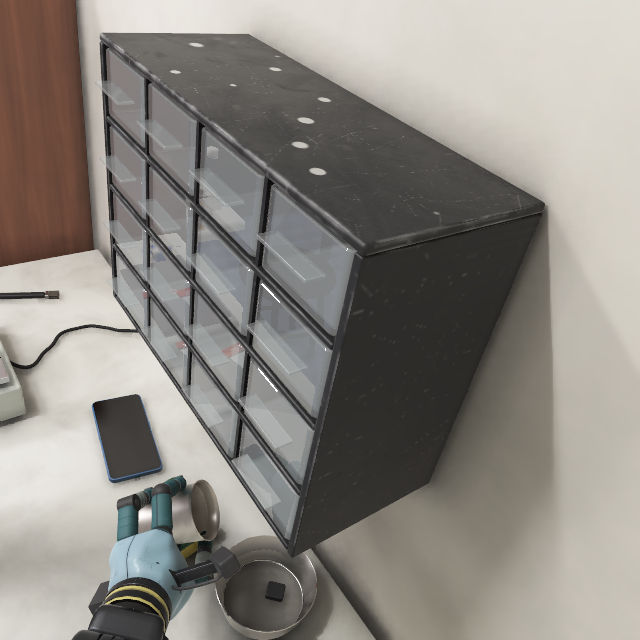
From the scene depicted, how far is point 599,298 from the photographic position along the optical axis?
39.5 centimetres

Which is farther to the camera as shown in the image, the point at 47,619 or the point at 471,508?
the point at 47,619

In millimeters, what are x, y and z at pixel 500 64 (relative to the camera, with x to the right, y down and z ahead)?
(122, -173, 411)

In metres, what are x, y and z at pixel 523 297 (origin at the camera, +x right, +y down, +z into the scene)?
(0.148, -0.016, 0.443)

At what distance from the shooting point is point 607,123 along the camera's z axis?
362 millimetres

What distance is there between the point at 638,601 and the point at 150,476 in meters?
0.626

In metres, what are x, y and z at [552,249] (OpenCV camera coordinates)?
(0.158, -0.048, 0.414)

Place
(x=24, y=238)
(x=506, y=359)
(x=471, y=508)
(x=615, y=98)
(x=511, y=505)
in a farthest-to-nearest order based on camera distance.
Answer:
(x=24, y=238) → (x=471, y=508) → (x=511, y=505) → (x=506, y=359) → (x=615, y=98)

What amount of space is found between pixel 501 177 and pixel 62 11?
3.061 ft

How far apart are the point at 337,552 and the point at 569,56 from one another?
24.52 inches

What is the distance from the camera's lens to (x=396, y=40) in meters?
0.481

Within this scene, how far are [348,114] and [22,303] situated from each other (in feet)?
2.760

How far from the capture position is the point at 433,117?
1.541 feet

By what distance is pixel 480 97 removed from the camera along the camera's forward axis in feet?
1.412

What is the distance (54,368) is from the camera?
98.4 centimetres

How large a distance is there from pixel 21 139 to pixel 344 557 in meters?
0.927

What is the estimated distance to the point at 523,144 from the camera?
0.412 meters

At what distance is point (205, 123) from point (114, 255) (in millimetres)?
313

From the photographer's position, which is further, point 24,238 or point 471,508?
point 24,238

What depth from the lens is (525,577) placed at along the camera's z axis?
51.2 centimetres

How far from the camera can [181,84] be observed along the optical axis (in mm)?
479

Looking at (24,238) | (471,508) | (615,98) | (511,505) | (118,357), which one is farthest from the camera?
(24,238)

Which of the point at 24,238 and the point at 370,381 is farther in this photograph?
the point at 24,238
